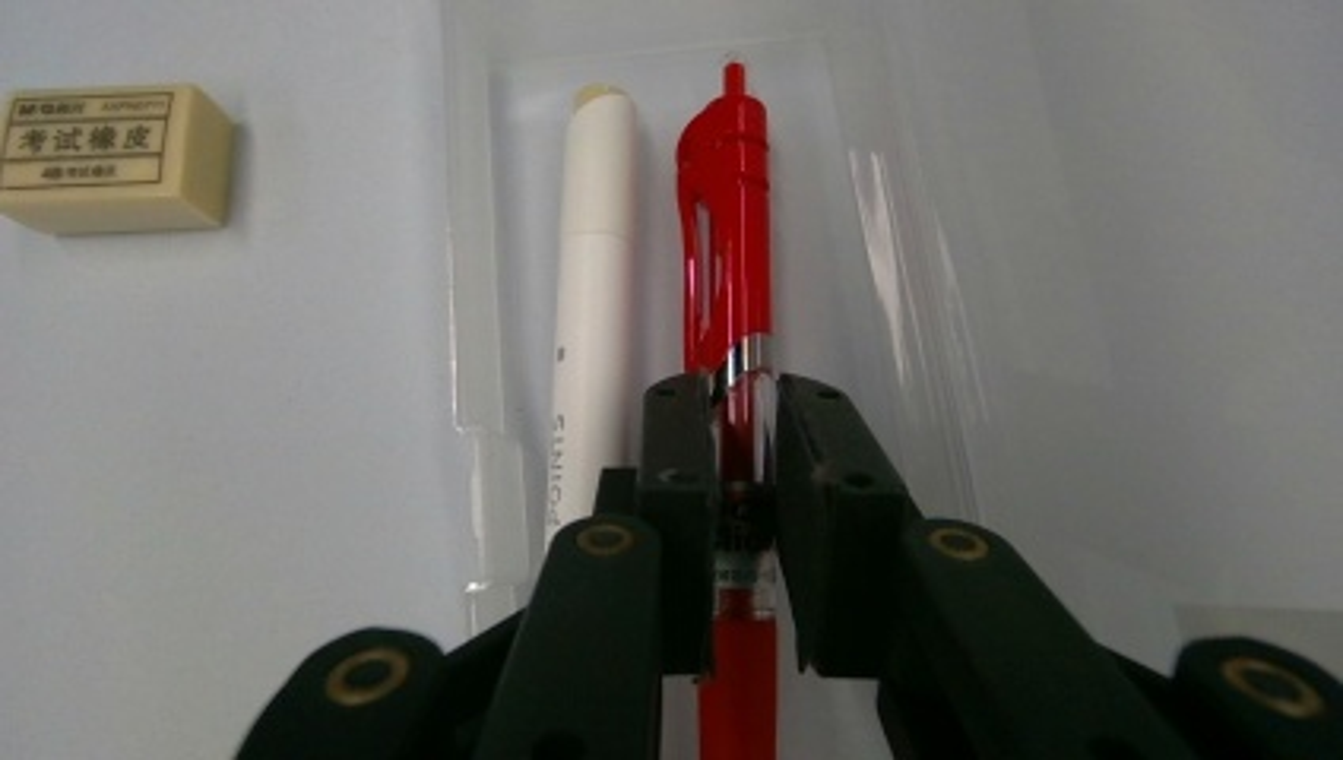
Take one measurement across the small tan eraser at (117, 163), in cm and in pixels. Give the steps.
True size ≈ 2.4 cm
Opposite edges: (117, 90), (117, 229)
Apparent size = 229 − 90 = 139 px
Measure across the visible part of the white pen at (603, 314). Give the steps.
True size ≈ 1.2 cm
Opposite edges: (559, 312), (631, 316)
Apparent size = √((631 − 559)² + (316 − 312)²) = 72 px
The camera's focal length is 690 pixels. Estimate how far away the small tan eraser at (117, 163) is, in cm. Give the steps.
Depth = focal length × true size ÷ apparent size = 690 × 2.4 ÷ 139 = 11.9 cm
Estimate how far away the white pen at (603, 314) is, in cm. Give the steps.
Depth = focal length × true size ÷ apparent size = 690 × 1.2 ÷ 72 = 11.5 cm
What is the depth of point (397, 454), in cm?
11.8
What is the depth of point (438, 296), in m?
0.124
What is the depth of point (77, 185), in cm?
11.5
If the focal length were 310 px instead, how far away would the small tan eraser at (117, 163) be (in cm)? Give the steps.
Depth = focal length × true size ÷ apparent size = 310 × 2.4 ÷ 139 = 5.4 cm
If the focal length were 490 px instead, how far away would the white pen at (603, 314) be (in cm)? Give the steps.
Depth = focal length × true size ÷ apparent size = 490 × 1.2 ÷ 72 = 8.2 cm
